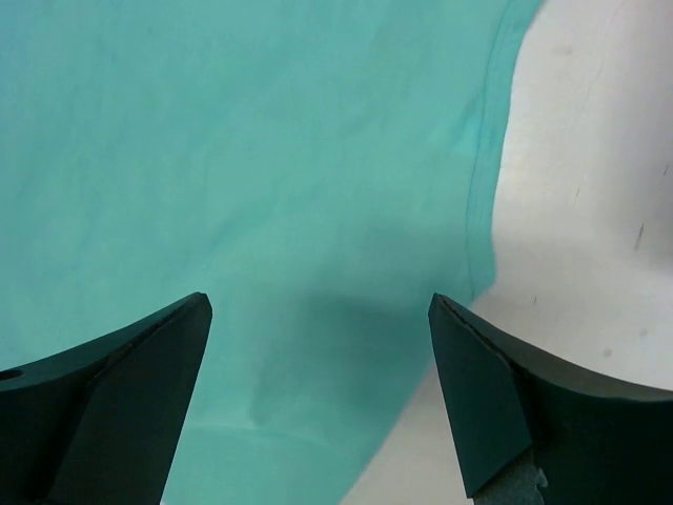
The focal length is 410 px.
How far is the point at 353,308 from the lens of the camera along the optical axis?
26.1 centimetres

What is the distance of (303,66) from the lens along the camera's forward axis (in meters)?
0.244

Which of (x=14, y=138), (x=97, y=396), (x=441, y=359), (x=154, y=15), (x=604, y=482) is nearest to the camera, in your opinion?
(x=604, y=482)

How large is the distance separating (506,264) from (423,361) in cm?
7.8

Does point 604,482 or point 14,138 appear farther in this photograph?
point 14,138

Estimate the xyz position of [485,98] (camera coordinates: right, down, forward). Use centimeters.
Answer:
(8.3, -9.0, 22.9)

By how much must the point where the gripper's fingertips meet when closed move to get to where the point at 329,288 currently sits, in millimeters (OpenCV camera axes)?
(2, 2, 112)

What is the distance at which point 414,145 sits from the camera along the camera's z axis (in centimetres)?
23.9

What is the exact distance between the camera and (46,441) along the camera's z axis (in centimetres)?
6.6

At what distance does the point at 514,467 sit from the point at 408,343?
0.581 feet

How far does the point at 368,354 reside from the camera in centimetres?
26.4

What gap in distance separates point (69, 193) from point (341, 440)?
25.3 cm

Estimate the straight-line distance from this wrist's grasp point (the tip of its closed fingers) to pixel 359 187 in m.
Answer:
0.117

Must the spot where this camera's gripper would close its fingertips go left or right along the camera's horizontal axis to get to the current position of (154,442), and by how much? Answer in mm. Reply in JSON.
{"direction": "left", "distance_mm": 41}

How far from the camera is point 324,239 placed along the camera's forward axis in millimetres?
257

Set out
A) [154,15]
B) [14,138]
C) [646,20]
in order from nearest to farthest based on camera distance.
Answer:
[646,20]
[154,15]
[14,138]

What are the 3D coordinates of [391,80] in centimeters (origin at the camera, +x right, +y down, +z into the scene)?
(3.2, -10.3, 23.6)

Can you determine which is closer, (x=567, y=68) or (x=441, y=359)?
(x=441, y=359)

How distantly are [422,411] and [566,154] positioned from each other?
6.93 inches

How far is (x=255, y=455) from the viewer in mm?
290

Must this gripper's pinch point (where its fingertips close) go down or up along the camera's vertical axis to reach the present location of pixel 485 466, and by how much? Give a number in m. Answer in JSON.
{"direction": "down", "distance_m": 0.033}

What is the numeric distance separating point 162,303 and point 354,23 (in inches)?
8.54

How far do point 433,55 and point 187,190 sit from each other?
172mm

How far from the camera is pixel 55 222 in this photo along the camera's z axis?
0.290 meters

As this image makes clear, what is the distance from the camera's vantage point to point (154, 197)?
273 millimetres

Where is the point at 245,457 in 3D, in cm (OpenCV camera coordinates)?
(-6.5, 14.1, 29.1)
